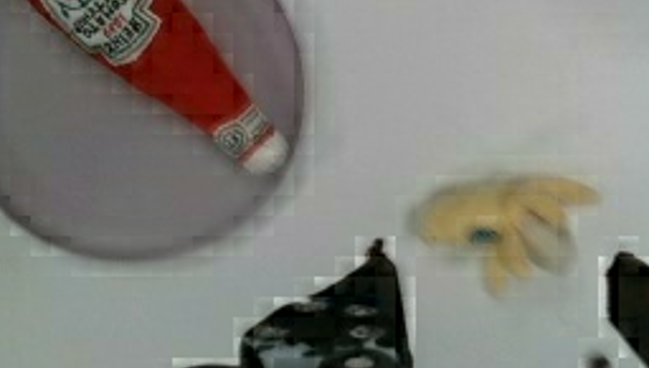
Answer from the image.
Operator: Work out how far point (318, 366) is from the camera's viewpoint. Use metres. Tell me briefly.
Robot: Point (318, 366) lies at roughly 0.11 metres from the camera.
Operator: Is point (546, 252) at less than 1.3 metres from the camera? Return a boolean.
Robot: True
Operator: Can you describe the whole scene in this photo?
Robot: A red Heinz ketchup bottle with a white cap lies on a round, greyish-purple plate at the upper left of a pale surface. To the right is a blurry yellow object that looks like a peeled banana with a small dark sticker. Dark gripper parts poke in from the bottom and the lower right edge.
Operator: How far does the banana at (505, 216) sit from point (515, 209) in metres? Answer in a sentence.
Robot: The segment joining point (515, 209) and the banana at (505, 216) has a length of 0.01 metres.
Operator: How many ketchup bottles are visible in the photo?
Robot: Just one
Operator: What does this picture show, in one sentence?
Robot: It shows a robot gripper's view of a pale surface holding a ketchup bottle on a round plate and a yellow, peeled-banana-like object.
